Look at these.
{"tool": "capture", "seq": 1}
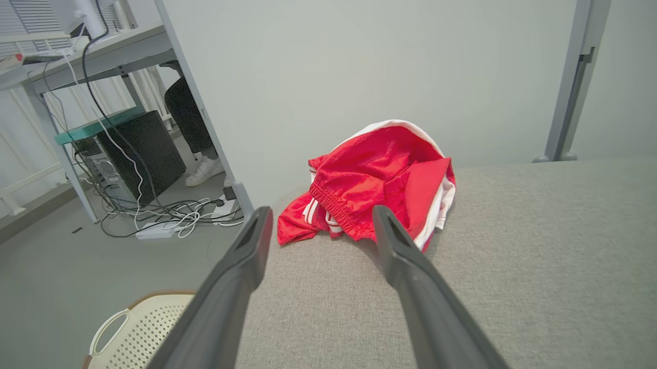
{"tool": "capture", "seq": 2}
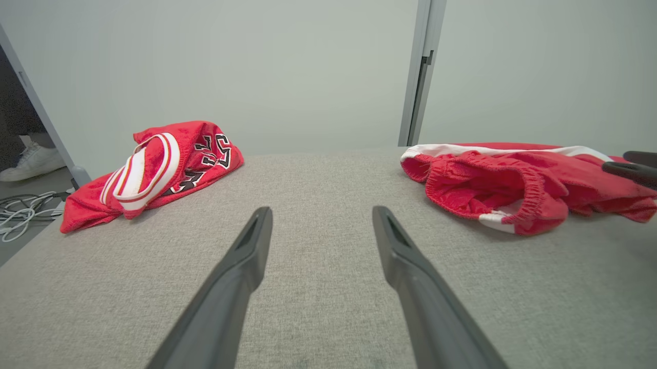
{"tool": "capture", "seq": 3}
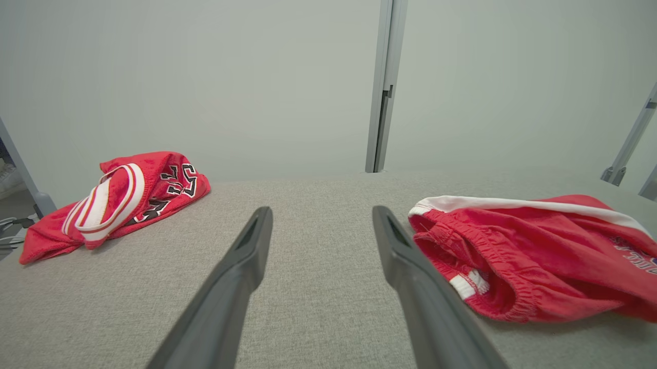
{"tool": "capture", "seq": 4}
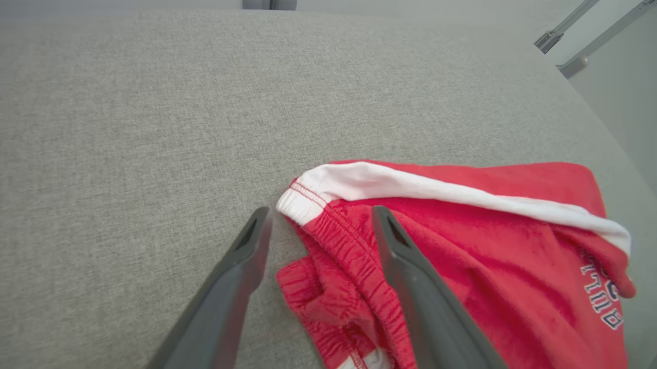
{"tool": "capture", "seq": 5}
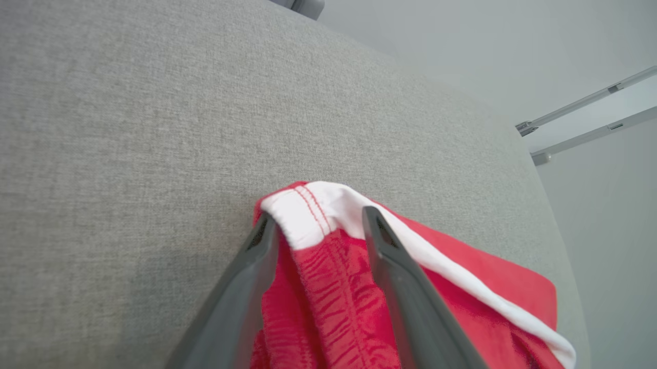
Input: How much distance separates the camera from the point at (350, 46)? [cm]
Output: About 25.7 cm
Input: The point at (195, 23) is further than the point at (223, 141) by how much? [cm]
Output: About 2.5 cm
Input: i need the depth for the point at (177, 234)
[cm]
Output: About 11.2 cm
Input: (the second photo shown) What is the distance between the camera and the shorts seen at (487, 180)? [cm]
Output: About 25.2 cm
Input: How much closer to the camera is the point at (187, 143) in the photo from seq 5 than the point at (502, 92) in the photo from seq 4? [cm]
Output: 16.3 cm
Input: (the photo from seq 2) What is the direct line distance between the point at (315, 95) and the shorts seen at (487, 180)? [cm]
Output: About 49.8 cm
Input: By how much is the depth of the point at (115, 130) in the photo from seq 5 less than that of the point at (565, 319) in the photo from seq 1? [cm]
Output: 8.0 cm
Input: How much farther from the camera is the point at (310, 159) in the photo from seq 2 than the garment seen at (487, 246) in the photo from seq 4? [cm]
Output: 27.0 cm
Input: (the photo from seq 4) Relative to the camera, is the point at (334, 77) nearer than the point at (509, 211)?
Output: No
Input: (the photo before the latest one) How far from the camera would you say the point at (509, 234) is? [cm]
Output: About 14.8 cm
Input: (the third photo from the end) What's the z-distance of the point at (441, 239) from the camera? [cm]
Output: About 24.9 cm
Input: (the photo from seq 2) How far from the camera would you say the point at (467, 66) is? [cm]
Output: About 65.7 cm
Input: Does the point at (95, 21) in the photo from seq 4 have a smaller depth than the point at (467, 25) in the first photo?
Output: Yes
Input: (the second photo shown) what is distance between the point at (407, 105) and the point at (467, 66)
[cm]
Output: About 17.9 cm
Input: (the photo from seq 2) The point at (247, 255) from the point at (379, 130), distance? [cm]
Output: About 68.8 cm
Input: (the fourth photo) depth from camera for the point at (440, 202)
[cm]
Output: About 14.9 cm
